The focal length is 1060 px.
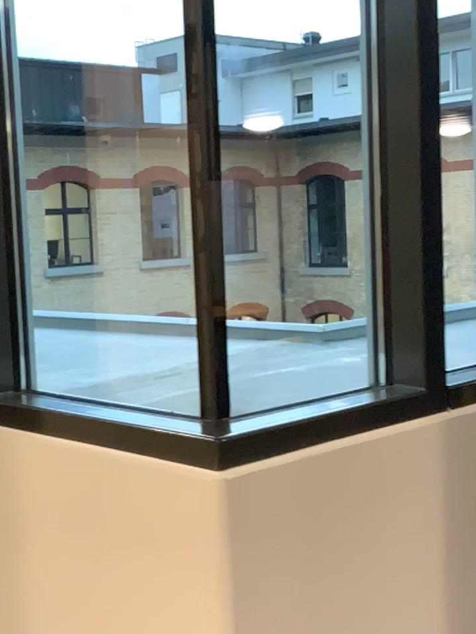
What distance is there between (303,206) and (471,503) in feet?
2.29

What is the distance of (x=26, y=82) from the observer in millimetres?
2329

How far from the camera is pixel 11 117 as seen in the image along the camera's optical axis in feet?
7.33

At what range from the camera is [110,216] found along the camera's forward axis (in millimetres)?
2330

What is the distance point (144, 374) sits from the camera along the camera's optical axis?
2.17m

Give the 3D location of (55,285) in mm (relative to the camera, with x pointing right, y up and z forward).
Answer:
(-403, 69, 2320)

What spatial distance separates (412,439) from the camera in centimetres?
205

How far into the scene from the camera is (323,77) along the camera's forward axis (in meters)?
2.21

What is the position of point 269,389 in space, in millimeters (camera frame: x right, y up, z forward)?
(73, -175, 2573)

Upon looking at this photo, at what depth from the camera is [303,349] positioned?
2631mm

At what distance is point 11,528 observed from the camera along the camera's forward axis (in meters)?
2.15

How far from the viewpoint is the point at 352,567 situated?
1.94 metres

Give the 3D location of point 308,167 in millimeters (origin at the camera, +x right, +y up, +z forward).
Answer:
(145, 311, 2196)

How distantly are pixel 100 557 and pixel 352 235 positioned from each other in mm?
828
